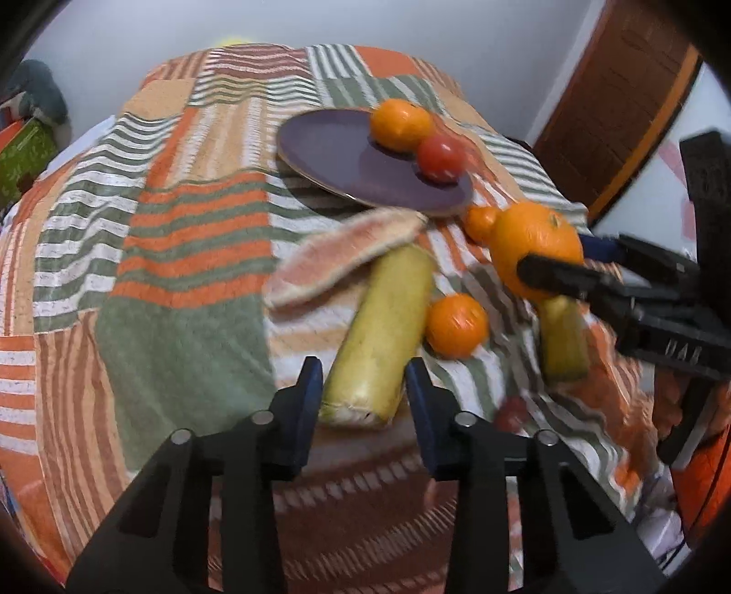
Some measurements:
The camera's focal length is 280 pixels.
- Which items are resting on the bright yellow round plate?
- The round plate is not bright yellow but a dark greyish purple, and an orange fruit and a red fruit rest on it.
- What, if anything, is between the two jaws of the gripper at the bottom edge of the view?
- The lower end of a long yellow-green object is between the jaws, although it is not clear whether it is firmly gripped.
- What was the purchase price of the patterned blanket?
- The photo cannot show that.
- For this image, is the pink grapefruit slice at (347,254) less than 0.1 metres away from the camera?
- no
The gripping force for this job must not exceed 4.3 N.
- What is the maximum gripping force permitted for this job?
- 4.3 N.
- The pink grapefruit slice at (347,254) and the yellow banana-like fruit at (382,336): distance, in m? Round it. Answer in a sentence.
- I get 0.05 metres.
